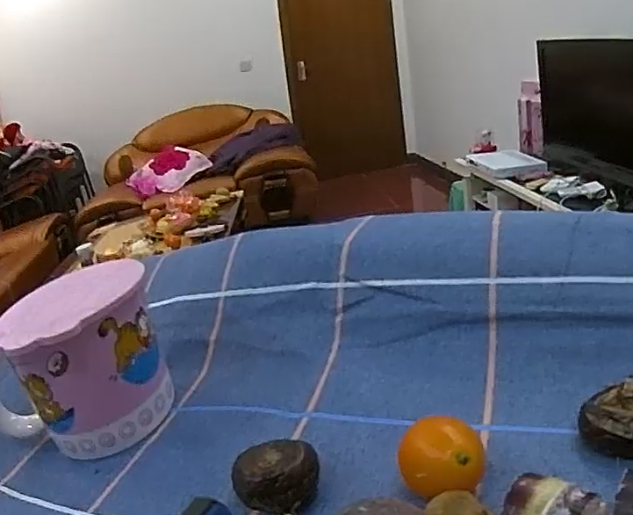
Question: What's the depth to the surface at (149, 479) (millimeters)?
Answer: 248 mm.

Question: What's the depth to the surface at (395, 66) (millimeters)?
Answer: 4263 mm.

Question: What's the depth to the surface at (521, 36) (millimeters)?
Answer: 2328 mm.

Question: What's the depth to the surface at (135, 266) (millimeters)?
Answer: 312 mm.

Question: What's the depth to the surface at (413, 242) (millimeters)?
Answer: 324 mm.

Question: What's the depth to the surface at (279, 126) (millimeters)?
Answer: 3655 mm.

